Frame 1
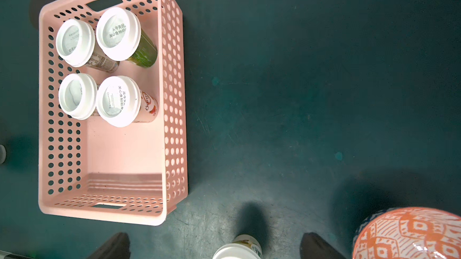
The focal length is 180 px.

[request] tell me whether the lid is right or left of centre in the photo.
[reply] Left.
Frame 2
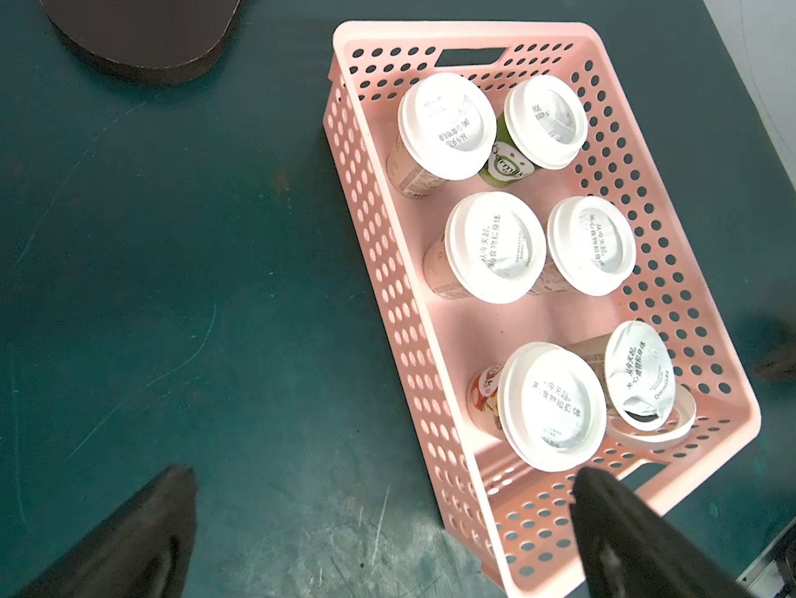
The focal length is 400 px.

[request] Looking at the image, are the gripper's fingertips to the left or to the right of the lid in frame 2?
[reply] Left.
